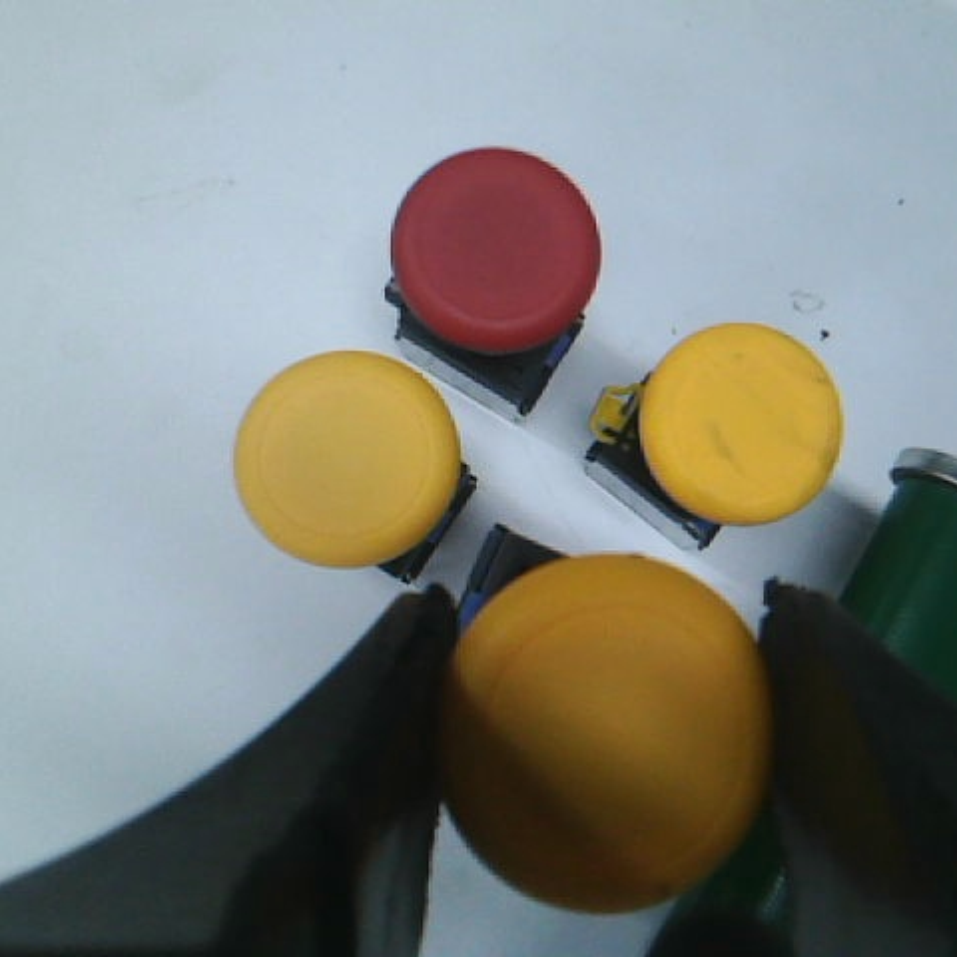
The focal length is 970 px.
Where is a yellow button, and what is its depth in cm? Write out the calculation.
Pixel: (347, 449)
Edge pixels: (236, 458), (459, 458)
Size in pixels = 459 - 236 = 223 px
Physical size: about 3.8 cm
Depth = focal length * physical size / size in pixels = 970 * 3.8 / 223 = 16.5 cm
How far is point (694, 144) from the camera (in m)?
0.269
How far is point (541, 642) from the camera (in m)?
0.111
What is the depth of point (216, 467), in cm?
23.9
